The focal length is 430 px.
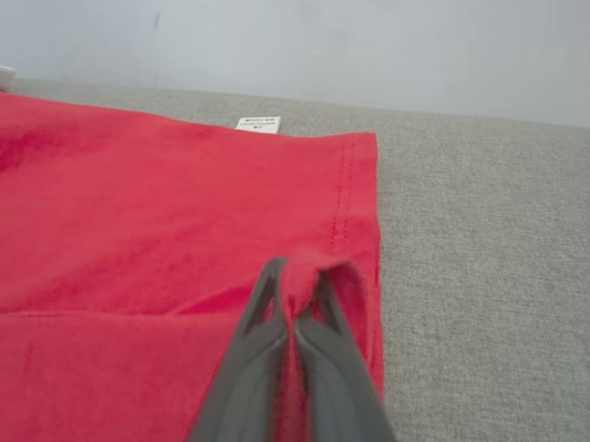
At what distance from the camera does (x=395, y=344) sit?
14.5 centimetres

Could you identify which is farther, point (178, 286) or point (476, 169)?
point (476, 169)

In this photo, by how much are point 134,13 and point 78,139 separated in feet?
0.856

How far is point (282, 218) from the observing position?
0.620 ft

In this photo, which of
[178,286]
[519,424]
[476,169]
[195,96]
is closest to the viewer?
[519,424]

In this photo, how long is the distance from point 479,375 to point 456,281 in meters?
0.042

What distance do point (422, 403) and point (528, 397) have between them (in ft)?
0.116

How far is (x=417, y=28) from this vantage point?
0.392 meters

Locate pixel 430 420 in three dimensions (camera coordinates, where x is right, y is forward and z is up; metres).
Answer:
(0.042, 0.124, -0.061)

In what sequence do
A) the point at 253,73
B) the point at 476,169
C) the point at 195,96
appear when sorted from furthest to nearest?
the point at 253,73
the point at 195,96
the point at 476,169

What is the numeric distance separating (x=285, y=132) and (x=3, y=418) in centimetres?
19.8

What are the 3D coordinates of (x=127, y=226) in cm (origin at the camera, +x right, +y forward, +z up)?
(-6.9, 17.9, -0.2)

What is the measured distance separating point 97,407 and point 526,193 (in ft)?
0.708

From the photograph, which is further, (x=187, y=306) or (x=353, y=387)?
(x=187, y=306)

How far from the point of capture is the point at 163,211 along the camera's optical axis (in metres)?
0.188

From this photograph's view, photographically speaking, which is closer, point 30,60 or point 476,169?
point 476,169

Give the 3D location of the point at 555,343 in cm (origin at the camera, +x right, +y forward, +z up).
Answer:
(9.4, 14.7, -4.4)

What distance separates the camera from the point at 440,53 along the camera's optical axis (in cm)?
40.1

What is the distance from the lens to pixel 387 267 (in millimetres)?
174

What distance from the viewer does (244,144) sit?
238mm

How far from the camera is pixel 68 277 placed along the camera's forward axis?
0.155 m

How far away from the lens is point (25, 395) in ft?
0.387

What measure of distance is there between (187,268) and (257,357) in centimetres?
9.5
